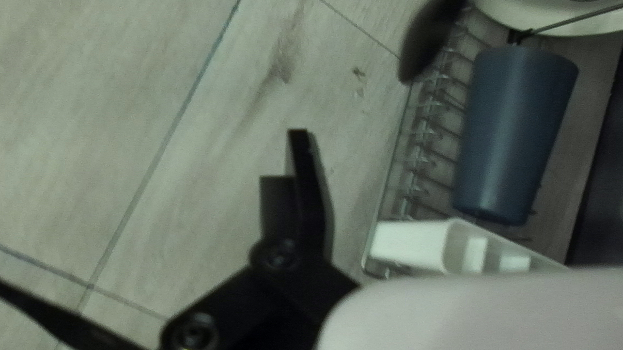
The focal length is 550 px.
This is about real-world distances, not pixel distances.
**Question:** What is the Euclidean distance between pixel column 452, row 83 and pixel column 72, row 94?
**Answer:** About 37.1 centimeters

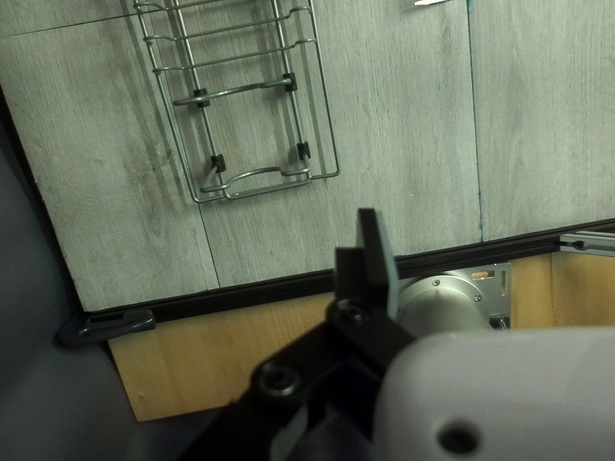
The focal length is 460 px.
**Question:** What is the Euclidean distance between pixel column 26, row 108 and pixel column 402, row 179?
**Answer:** About 39.4 centimeters

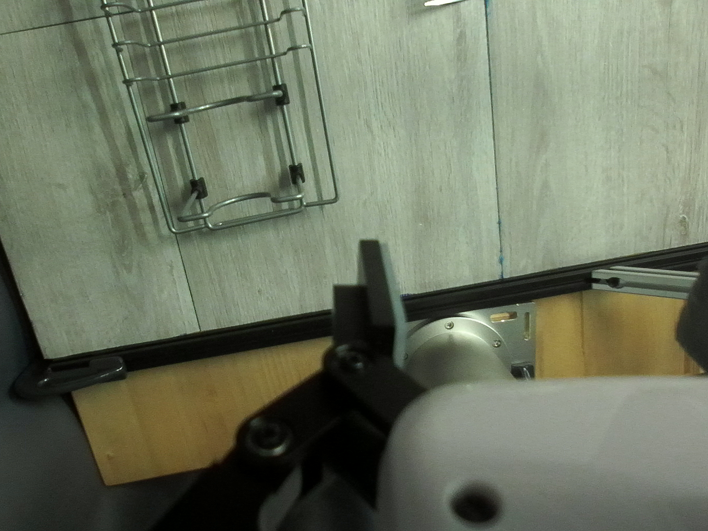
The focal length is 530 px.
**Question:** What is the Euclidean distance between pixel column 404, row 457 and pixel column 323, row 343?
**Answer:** About 47.3 centimeters

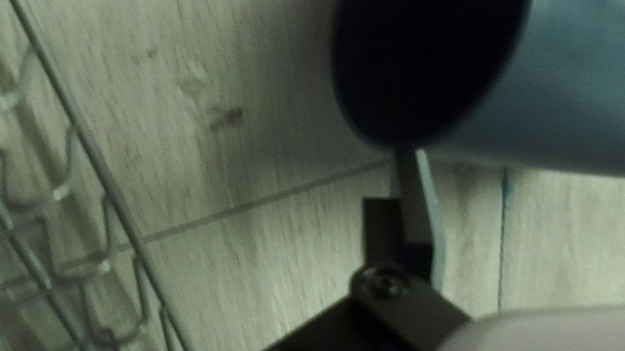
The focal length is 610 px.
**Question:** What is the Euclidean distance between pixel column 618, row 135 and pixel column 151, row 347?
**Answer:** About 20.2 centimeters

